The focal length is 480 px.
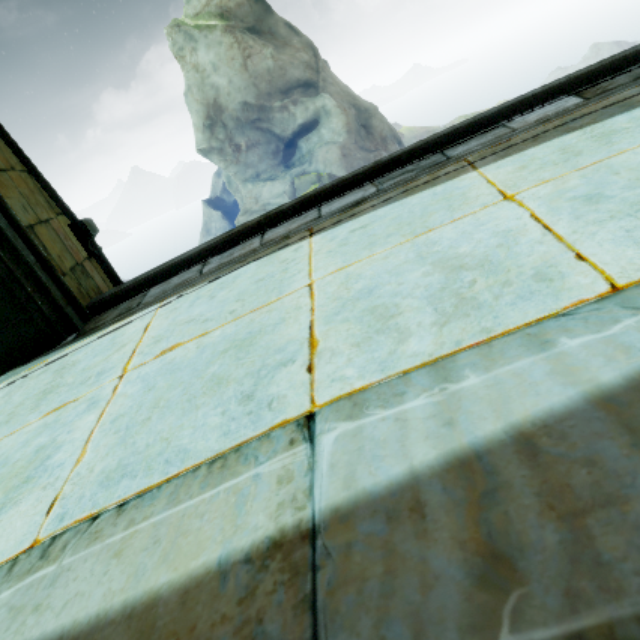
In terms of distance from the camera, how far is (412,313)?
1327mm

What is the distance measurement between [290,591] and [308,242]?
209 centimetres

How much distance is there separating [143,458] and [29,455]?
26.4 inches

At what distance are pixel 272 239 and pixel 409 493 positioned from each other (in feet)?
8.50

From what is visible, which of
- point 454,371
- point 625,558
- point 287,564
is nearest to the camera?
point 625,558

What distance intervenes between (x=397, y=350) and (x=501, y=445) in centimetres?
45

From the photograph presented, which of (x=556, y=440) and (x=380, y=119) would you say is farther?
(x=380, y=119)

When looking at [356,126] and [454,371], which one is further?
[356,126]

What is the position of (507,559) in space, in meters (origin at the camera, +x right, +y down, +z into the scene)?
(0.24, 0.30, 0.61)

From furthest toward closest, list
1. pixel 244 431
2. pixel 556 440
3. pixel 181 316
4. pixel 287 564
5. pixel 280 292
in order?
pixel 181 316 → pixel 280 292 → pixel 244 431 → pixel 287 564 → pixel 556 440

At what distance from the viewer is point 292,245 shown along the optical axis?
2.77 m

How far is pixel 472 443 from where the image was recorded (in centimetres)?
81

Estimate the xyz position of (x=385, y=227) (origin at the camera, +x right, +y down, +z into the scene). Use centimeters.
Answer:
(31, -44, 222)

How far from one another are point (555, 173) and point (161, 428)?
1675 millimetres

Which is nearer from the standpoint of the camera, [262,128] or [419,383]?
[419,383]

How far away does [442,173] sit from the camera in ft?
8.77

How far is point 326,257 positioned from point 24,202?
2.71 m

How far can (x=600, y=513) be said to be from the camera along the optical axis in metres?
0.60

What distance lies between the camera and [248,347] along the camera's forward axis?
167cm

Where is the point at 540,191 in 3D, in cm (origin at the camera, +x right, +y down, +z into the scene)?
(82, -48, 170)

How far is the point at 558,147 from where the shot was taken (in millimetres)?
2084

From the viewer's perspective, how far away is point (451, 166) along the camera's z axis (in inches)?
108

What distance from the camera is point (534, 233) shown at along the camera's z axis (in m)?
1.41
